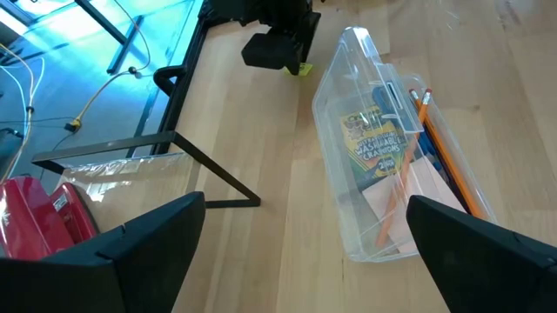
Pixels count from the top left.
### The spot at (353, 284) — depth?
30.0 cm.

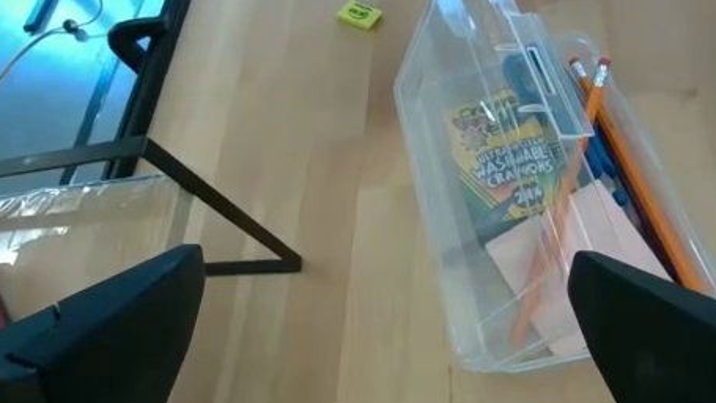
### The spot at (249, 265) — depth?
40.4 cm.

